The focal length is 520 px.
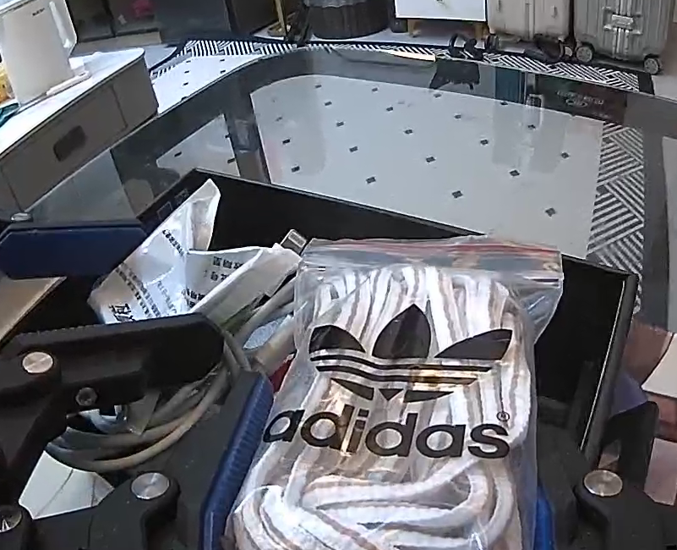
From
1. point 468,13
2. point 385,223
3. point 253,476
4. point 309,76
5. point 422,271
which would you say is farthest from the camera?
point 468,13

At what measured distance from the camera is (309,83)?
0.494m

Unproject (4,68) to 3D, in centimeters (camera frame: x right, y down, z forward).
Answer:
(-74.1, -44.0, 89.9)

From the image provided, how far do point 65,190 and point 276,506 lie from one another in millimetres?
395

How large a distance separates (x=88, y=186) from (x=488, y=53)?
1588 millimetres

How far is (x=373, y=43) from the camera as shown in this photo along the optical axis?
1850 millimetres

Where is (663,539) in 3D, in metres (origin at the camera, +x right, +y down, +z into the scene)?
(0.047, 0.040, 0.059)

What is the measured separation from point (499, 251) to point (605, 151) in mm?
271

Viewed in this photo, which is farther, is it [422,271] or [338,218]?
[338,218]

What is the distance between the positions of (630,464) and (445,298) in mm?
66

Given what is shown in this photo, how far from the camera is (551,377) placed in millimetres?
157

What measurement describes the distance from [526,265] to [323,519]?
9.2cm

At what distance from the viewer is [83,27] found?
261.3 centimetres

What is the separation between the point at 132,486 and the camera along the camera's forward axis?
7.8cm

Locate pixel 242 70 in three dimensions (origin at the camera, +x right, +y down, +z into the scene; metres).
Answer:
(-0.109, -0.225, 0.540)

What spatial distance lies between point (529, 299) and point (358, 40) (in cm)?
200.4

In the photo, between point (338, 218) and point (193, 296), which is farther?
point (338, 218)

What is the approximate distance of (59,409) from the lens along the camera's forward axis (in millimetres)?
98

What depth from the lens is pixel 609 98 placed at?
0.388m

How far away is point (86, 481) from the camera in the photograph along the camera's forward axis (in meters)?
0.191

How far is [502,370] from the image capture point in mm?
102

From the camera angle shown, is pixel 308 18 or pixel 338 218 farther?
pixel 308 18

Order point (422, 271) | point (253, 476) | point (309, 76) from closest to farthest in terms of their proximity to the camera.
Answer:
point (253, 476) < point (422, 271) < point (309, 76)
